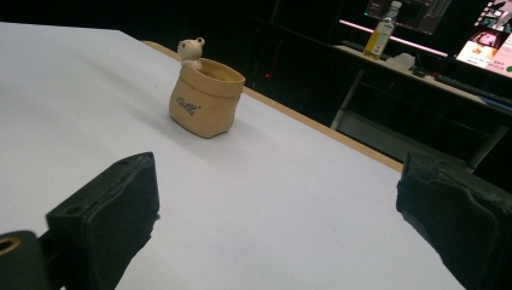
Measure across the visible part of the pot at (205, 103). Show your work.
Physical size ≈ 7.9 cm
Opposite edges: (175, 83), (240, 93)
Apparent size = √((240 - 175)² + (93 - 83)²) = 66 px
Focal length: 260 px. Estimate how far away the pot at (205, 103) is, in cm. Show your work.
Distance from the camera = focal length · physical size / apparent size = 260 · 7.9 / 66 = 31.1 cm
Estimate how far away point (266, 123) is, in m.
0.419
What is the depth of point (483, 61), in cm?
127.3
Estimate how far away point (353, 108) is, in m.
1.722
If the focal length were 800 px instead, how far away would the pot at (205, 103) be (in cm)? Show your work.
Distance from the camera = focal length · physical size / apparent size = 800 · 7.9 / 66 = 95.8 cm
